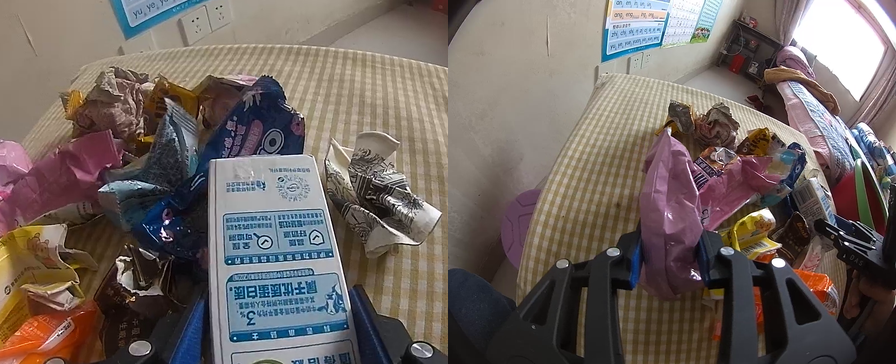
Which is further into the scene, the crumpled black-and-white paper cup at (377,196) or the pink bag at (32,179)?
the pink bag
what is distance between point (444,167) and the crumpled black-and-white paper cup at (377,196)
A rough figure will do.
4 inches
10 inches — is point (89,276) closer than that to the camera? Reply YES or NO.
YES
